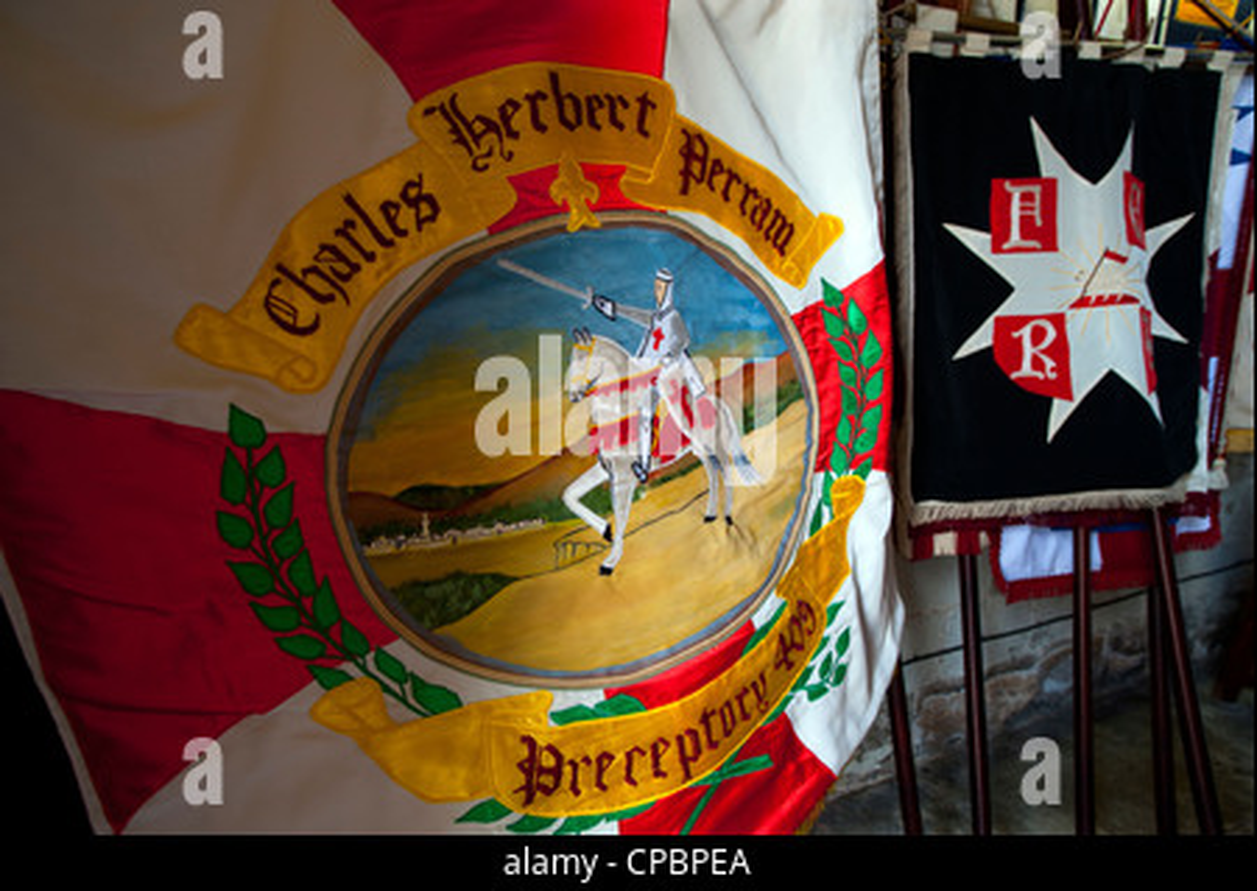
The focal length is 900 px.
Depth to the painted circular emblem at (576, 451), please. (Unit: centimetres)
106.5 centimetres or so.
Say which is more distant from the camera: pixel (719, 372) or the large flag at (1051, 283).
The large flag at (1051, 283) sits farther back.
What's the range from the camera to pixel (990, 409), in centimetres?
It's 143.9 centimetres away.
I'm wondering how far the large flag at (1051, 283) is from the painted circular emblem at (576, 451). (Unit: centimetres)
That's roughly 86.0 centimetres.
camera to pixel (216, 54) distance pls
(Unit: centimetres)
83.1 centimetres or so.
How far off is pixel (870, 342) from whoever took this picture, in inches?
The depth is 50.3 inches.
